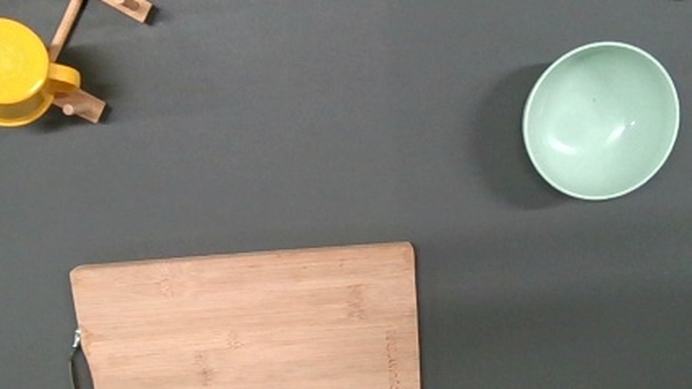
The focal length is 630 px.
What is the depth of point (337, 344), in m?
0.62
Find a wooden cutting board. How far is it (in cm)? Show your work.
Position in the image: (255, 363)
Edges: (92, 377), (417, 355)
Size in pixels = sqrt((417 - 92)^2 + (377 - 355)^2) = 326 px
Physical size: about 32.4 cm
Distance from the camera = focal length * physical size / size in pixels = 630 * 32.4 / 326 = 62.6 cm
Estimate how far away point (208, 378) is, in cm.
62.3
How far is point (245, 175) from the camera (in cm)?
59.6
